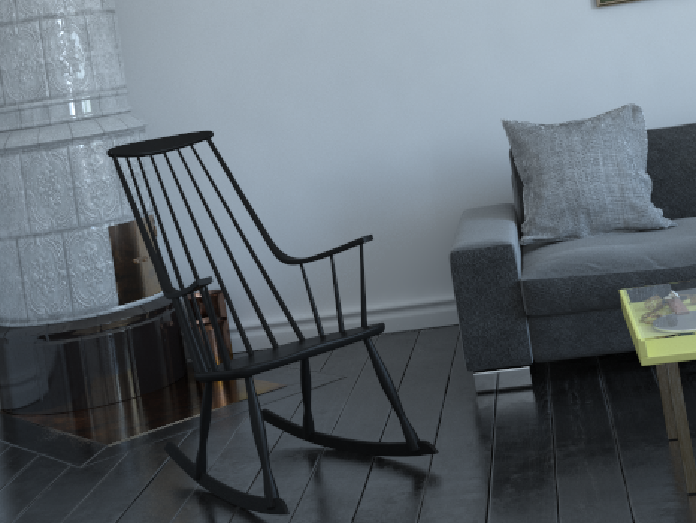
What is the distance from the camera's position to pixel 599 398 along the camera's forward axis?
14.0 feet

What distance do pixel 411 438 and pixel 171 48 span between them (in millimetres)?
2426

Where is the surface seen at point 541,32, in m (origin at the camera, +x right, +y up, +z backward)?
(0.81, 0.94, -5.43)

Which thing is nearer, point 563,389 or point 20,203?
point 563,389

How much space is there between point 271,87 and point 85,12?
0.88 meters

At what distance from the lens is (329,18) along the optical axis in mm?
5531

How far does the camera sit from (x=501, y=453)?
389cm

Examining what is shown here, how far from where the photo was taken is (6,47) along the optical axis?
16.7ft

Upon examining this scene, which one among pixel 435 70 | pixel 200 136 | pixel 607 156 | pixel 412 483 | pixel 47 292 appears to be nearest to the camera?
pixel 412 483

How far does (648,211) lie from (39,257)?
2302mm

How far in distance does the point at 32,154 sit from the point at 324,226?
1292 mm

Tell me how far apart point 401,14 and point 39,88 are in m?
1.53

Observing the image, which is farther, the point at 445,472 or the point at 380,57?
the point at 380,57

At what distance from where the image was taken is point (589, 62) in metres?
5.42

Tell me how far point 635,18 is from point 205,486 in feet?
8.73

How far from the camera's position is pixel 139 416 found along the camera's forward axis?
4980mm

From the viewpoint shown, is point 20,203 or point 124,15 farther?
point 124,15

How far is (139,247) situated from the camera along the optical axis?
5.31 m

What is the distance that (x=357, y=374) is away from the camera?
509 cm

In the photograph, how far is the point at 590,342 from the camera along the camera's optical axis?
14.6ft

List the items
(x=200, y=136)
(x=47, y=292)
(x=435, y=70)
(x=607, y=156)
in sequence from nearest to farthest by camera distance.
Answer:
(x=200, y=136), (x=607, y=156), (x=47, y=292), (x=435, y=70)

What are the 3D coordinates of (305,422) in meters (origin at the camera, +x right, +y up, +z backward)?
(-0.13, -0.48, -4.23)

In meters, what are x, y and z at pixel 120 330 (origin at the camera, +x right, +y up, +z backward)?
(-0.88, -0.26, -5.23)
